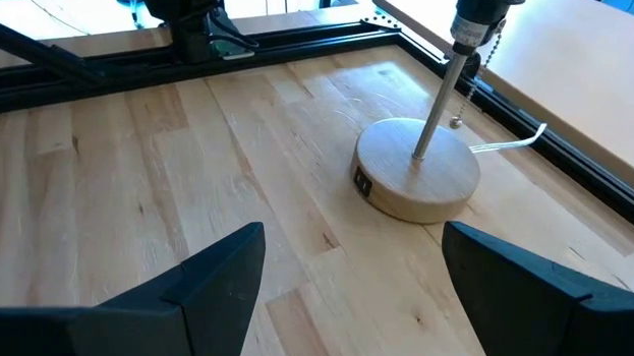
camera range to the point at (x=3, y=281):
27 centimetres
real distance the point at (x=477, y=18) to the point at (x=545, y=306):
24 centimetres
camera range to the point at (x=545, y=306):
6 centimetres
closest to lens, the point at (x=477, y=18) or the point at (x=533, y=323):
the point at (x=533, y=323)
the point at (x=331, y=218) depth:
34 centimetres
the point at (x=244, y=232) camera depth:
10 centimetres
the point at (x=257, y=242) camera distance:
10 centimetres
